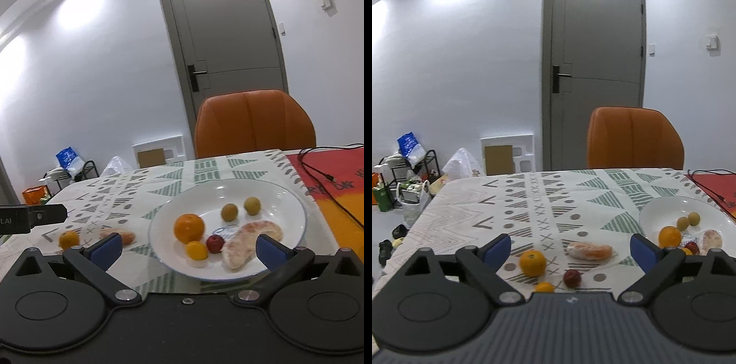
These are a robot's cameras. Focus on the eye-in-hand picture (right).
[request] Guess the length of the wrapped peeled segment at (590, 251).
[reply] 7.2 centimeters.
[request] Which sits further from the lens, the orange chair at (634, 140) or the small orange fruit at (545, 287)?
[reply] The orange chair.
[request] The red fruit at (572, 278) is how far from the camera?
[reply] 25.8 centimeters.
